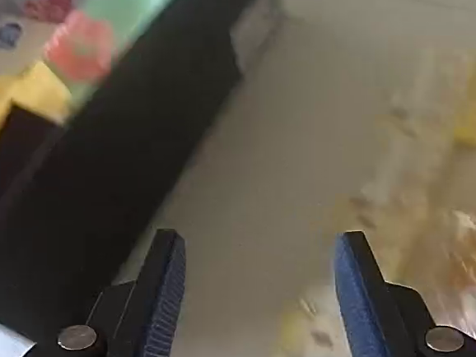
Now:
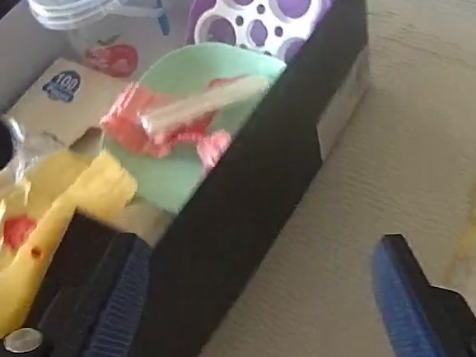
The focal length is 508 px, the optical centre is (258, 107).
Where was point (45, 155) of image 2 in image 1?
out of view
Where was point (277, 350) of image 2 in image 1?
[205, 243]
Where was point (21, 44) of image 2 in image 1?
out of view
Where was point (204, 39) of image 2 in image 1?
out of view
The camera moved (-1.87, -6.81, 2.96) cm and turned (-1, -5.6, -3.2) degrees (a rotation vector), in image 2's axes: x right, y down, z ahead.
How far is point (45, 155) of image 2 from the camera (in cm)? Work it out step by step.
Same point in image 1: out of view, so can't triangulate
Depth ≈ 30.4 cm
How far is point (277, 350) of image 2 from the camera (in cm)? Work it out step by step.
Same point in image 1: (205, 243)
Lens distortion: too large to triangulate
Depth ≈ 28.1 cm
